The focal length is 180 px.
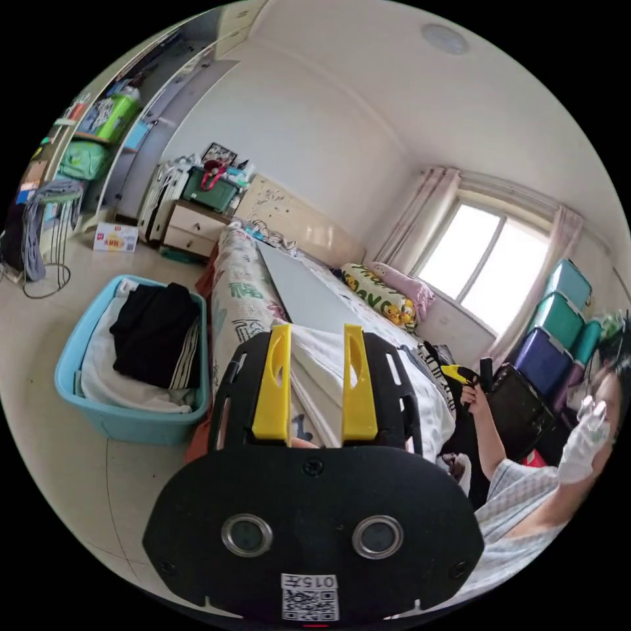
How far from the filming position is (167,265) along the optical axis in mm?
1474

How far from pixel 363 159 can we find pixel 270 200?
183.0 centimetres

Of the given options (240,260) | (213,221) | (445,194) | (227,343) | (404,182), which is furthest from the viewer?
(404,182)

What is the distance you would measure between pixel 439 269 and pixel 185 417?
3.423m

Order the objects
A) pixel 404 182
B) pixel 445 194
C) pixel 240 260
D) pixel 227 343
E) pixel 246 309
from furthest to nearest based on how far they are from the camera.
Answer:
pixel 404 182, pixel 445 194, pixel 240 260, pixel 246 309, pixel 227 343

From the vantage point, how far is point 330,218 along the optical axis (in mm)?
2874

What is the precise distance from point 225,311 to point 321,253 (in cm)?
283.1

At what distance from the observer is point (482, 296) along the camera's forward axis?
198.2 cm

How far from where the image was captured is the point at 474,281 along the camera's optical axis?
6.894 feet

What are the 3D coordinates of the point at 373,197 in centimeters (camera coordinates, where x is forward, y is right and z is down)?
(289.7, 105.3, -232.3)

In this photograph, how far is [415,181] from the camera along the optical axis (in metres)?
2.802

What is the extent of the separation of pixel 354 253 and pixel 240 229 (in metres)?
2.316

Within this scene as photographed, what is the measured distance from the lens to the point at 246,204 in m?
2.132

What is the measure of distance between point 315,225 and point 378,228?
137.2cm

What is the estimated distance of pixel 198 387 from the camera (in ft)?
1.647

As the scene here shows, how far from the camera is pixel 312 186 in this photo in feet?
8.007

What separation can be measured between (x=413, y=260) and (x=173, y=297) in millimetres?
3128

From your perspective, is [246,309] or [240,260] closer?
[246,309]

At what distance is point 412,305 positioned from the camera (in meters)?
2.098

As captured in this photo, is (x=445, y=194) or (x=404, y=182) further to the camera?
(x=404, y=182)

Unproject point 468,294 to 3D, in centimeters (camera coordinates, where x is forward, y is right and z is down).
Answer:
(215.5, 223.0, -40.0)

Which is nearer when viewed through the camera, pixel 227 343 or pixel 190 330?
pixel 227 343

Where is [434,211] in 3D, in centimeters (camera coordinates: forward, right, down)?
(237.5, 193.8, -182.3)
